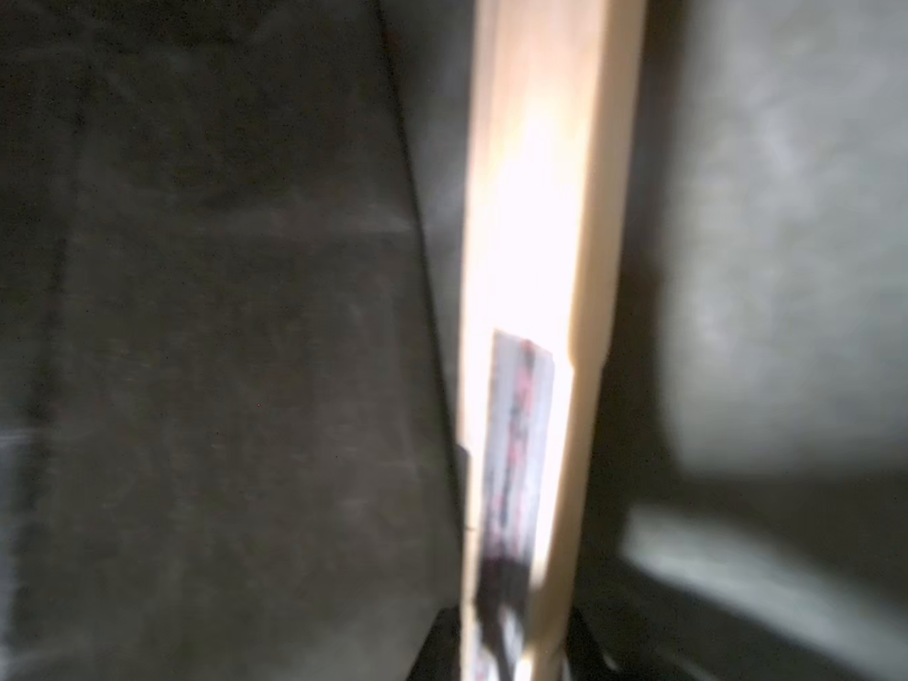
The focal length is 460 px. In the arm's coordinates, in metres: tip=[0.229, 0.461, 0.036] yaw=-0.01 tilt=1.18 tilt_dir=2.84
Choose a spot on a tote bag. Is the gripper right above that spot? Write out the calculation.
Tote bag: pixel (139, 320)
Where the gripper would land: (507, 633)
Offset right in the picture: about -0.061 m
Offset up in the picture: about 0.057 m
Picture right, in the arm's axes = (cos(yaw), sin(yaw)) = (cos(-0.01), sin(-0.01)) = (1.000, -0.010)
Picture up, in the arm's axes = (-sin(yaw), cos(yaw)) = (0.010, 1.000)
Move = offset right * picture right + offset up * picture up = -0.061 * (1.000, -0.010) + 0.057 * (0.010, 1.000) = (-0.060, 0.058) m
New position = tip + move = (0.229, 0.461) + (-0.060, 0.058) = (0.169, 0.519) m
Length of the move = sqrt((-0.060)^2 + 0.058^2) = 0.083 m
Lined up (within 0.02 m)? 0.083 >= 0.02, so no
